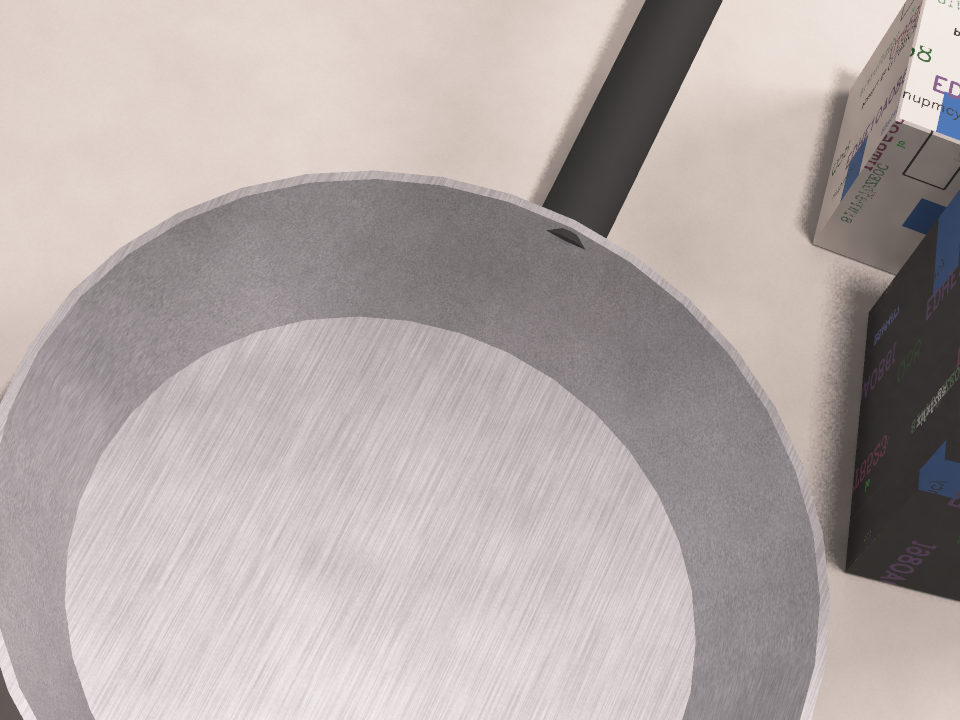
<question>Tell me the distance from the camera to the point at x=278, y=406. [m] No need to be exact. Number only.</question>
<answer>0.75</answer>
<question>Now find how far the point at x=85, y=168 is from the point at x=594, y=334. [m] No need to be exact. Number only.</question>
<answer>0.17</answer>
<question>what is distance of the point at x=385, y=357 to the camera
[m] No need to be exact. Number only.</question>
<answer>0.77</answer>
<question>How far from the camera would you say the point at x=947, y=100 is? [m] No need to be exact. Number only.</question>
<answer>0.78</answer>
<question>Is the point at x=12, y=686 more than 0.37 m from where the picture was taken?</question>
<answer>yes</answer>
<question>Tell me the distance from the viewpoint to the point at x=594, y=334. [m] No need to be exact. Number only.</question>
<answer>0.77</answer>
